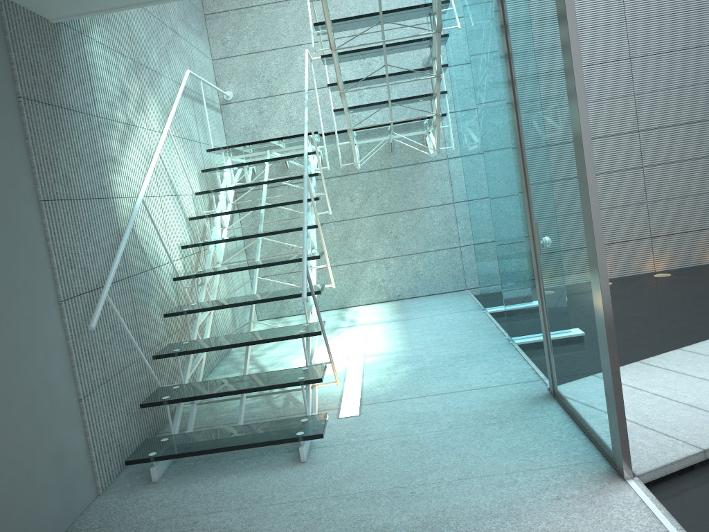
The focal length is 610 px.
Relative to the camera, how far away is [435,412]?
2.82m

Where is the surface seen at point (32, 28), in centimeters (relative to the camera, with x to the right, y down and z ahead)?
(-133, -89, 253)

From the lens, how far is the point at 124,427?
2.80 metres

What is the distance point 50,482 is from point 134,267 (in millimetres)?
1233

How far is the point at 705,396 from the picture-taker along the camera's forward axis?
2.52 meters

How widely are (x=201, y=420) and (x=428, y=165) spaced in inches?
126

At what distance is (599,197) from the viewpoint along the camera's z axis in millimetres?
5354

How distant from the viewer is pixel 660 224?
17.6ft

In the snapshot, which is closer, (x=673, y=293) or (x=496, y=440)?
(x=496, y=440)

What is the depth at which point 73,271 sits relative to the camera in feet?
8.39

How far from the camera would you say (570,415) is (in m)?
2.54

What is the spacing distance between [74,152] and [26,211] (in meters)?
0.50

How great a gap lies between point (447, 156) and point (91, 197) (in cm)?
338

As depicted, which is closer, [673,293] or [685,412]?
[685,412]

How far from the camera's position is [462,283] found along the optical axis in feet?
18.5

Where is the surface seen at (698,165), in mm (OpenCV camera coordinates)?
(2973, -686, 5297)

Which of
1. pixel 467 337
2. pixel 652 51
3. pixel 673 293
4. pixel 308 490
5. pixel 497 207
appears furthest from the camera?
pixel 652 51

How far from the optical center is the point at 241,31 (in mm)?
5512

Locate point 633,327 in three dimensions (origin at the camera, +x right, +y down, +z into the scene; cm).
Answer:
(175, 52, 384)

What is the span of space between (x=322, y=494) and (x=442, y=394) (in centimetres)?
100

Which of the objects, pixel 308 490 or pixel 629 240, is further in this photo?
pixel 629 240

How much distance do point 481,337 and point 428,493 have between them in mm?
1976

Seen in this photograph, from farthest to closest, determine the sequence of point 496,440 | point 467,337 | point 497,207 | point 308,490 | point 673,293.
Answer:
point 673,293
point 467,337
point 497,207
point 496,440
point 308,490
